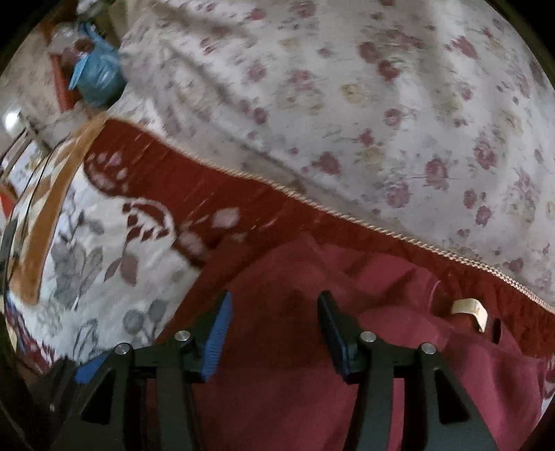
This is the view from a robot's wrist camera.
Give me the depth of the spot at (307,103).
approximately 7.4 in
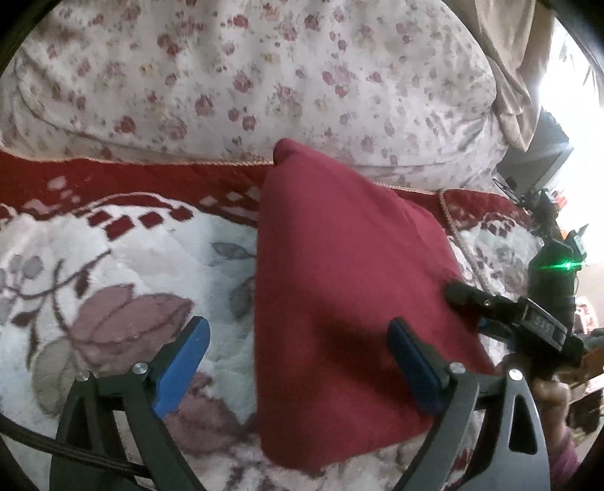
Give me the depth of the spot at (401,179).
approximately 16.4 in
